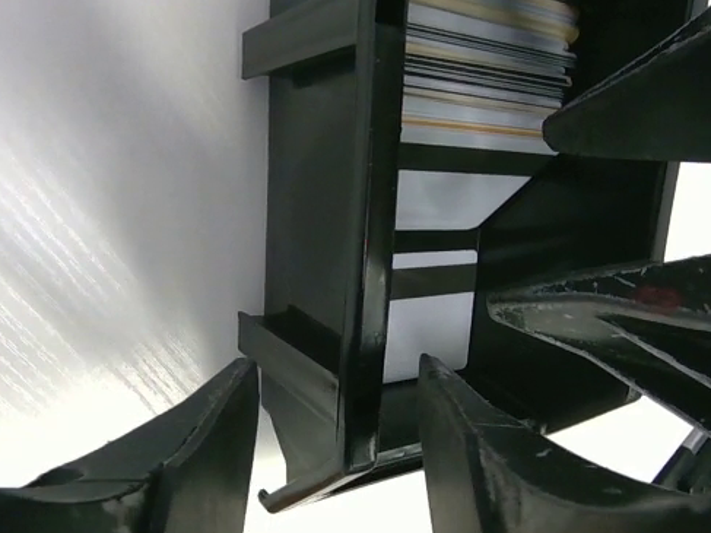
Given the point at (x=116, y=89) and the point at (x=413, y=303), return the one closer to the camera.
point at (x=116, y=89)
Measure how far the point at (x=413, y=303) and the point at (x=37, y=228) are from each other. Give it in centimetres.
14.1
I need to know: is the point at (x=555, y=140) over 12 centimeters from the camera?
yep
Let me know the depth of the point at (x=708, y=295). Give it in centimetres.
10.4
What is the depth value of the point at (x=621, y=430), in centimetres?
33.9
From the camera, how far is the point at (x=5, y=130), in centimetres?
15.2
